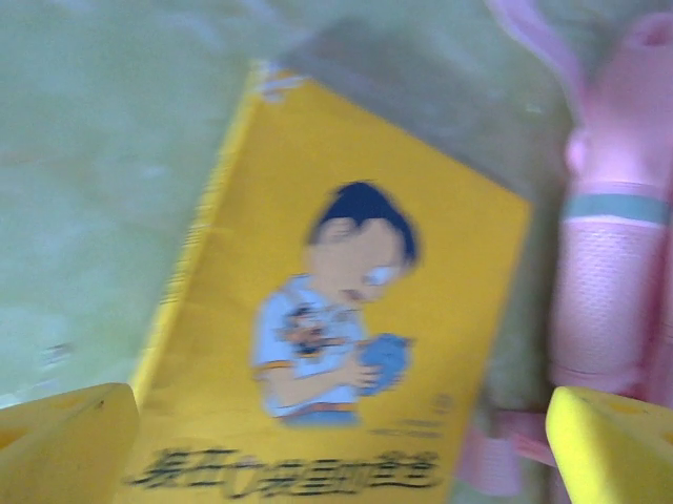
Prompt: Roughly how far is the spot at column 313, row 439 from the spot at column 272, row 457 in the actual scene (cm)?
Response: Approximately 1.7 cm.

Prompt: What depth would a depth sensor at the camera report for the spot at column 467, row 53 (cm)?
Response: Approximately 20.0 cm.

Prompt: How much farther away does the spot at column 421, row 453 sit than the spot at column 85, row 107 (cm)?
Response: Approximately 4.4 cm.

Prompt: What depth would a depth sensor at the camera report for the spot at column 272, row 457 (cm)?
Response: Approximately 15.9 cm.

Prompt: Find the distance between the spot at column 421, row 453 and the spot at column 282, row 429. [cm]
Response: Approximately 6.8 cm.

Prompt: distance camera the spot at column 657, row 244
[cm]
Response: Approximately 17.7 cm.

